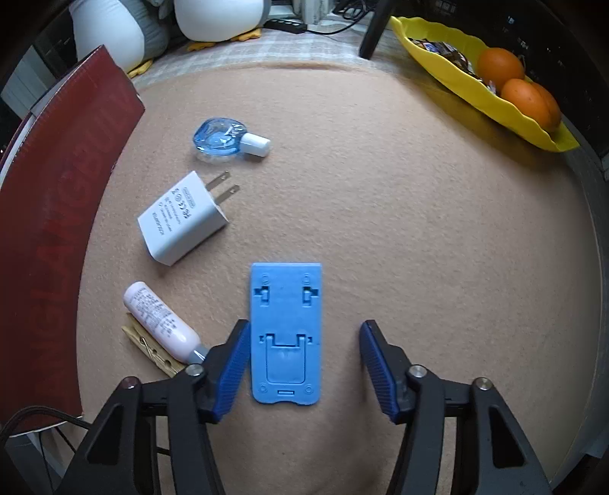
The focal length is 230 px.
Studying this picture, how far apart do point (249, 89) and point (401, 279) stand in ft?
0.656

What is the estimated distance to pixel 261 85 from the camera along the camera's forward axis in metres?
0.164

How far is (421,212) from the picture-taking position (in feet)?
0.452

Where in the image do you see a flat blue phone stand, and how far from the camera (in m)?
(286, 304), 0.121 m

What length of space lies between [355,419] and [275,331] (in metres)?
0.071

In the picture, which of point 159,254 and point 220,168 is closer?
point 159,254

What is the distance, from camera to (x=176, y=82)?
17.3cm

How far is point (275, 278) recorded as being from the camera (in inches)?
4.85

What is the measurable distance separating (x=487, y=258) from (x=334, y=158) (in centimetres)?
13.0

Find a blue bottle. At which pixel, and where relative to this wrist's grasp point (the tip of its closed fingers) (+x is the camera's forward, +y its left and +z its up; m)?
[220,138], offset (0.007, 0.059, 0.122)

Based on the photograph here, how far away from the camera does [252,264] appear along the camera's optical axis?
0.125 metres

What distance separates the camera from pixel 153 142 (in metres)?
0.153

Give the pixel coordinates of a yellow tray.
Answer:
[475,88]

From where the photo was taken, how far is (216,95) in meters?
0.163

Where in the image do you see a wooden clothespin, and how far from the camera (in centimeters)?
(149, 348), 11.0 centimeters

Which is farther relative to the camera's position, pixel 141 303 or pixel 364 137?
pixel 364 137

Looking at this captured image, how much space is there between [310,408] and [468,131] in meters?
0.259

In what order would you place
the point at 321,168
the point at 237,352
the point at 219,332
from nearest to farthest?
the point at 237,352, the point at 219,332, the point at 321,168

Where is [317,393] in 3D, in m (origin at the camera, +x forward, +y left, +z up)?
(0.113, -0.006, -0.069)

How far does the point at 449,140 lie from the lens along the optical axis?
0.152 meters

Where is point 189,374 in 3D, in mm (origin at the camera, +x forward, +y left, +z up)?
(71, 42, -39)

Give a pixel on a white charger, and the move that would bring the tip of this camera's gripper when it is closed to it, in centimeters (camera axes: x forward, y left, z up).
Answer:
[182,221], offset (-1.6, 6.7, 6.0)

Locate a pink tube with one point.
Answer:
(160, 320)
